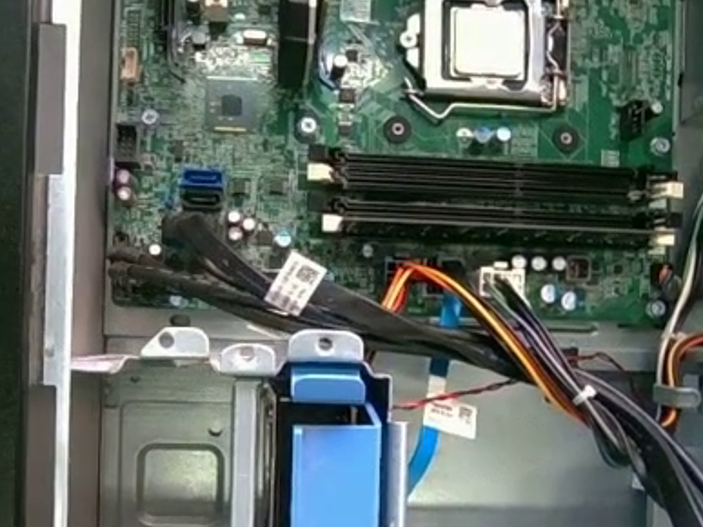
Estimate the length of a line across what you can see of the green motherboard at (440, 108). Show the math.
Real size ~ 24.5 cm
Endpoints: (114, 98), (673, 116)
Apparent size = sqrt((673 - 114)**2 + (116 - 98)**2) = 559 px
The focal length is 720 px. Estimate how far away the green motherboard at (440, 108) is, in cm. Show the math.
Distance = focal length * real size / apparent size = 720 * 24.5 / 559 = 31.6 cm
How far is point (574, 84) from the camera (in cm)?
31.4
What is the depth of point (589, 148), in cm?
31.5
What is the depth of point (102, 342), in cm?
30.6
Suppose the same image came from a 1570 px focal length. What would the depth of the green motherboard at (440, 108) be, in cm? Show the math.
Distance = focal length * real size / apparent size = 1570 * 24.5 / 559 = 68.8 cm
